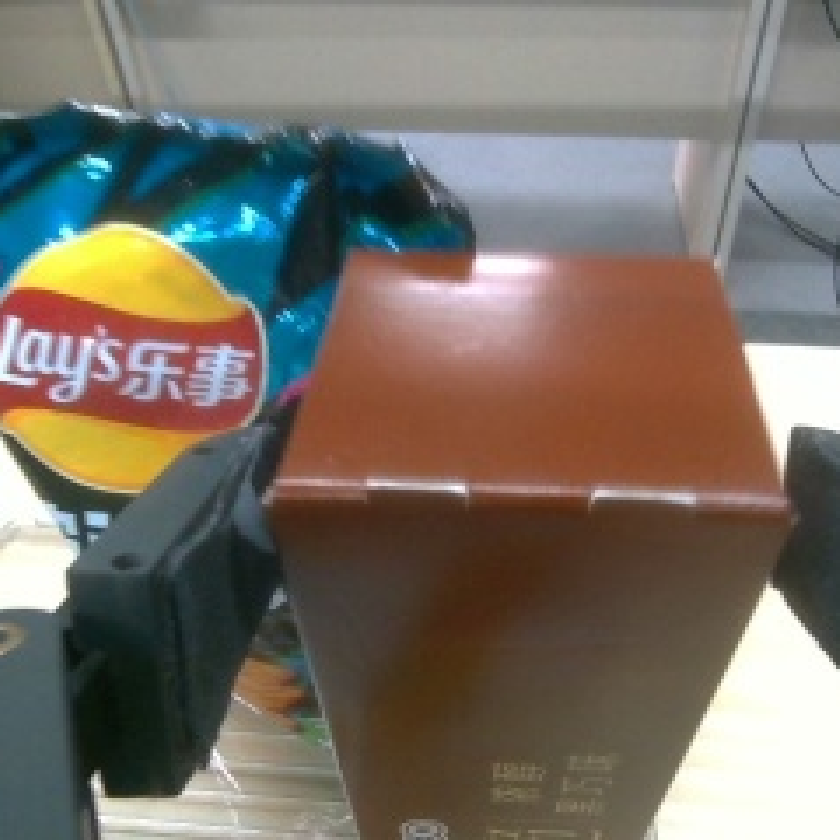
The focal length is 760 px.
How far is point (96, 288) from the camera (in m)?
0.151
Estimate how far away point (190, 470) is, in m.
0.084
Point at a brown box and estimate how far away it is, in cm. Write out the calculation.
Position in the image: (533, 505)
Edge pixels: (281, 546), (778, 546)
Apparent span = 778 - 281 = 497 px
Actual span ≈ 4.4 cm
Distance from the camera = focal length · actual span / apparent span = 760 · 4.4 / 497 = 6.7 cm
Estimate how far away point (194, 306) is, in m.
0.149
